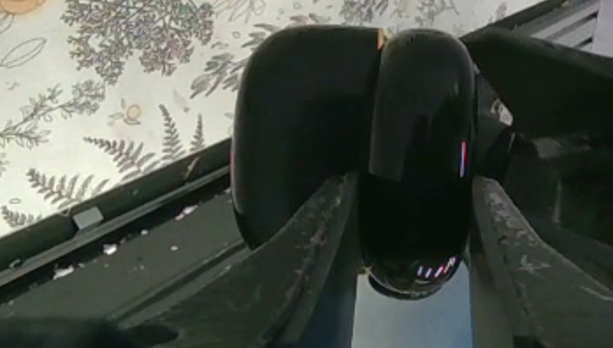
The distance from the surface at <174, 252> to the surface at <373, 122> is 33.0 centimeters.
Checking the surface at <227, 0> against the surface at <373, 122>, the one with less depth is the surface at <373, 122>.
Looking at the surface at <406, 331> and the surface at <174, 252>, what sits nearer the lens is the surface at <174, 252>.
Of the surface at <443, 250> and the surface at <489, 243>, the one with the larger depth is the surface at <443, 250>.
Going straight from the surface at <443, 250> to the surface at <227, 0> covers 29.7 centimeters.
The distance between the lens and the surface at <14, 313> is 39.1 centimeters.
